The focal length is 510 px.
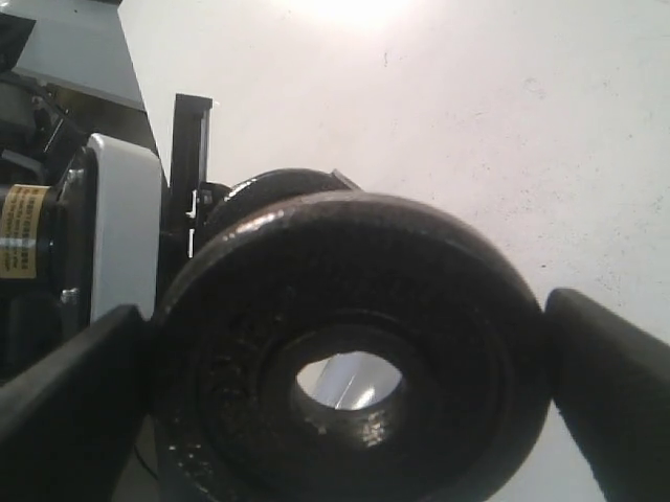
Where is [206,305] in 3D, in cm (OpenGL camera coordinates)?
(-2.4, -1.5, -9.8)

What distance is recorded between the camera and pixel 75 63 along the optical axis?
2.401 meters

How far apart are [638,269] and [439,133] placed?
163 millimetres

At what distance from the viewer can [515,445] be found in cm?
10.4

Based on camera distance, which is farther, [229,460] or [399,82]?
[399,82]

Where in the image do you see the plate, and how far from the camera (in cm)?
(345,315), 10.1 cm

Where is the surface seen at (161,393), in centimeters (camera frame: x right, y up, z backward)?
(-3.4, -3.3, -10.2)

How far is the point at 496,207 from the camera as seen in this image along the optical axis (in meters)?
0.331

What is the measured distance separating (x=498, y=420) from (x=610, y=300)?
0.204 metres

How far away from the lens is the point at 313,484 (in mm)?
105

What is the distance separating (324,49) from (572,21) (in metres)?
0.238

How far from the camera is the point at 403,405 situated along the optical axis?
105 millimetres

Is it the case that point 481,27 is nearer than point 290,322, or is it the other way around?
point 290,322

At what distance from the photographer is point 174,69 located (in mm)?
723

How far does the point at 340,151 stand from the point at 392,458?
0.360m

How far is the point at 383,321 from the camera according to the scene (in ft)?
0.330

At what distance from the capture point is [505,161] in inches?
13.23

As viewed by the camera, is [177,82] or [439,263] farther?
[177,82]
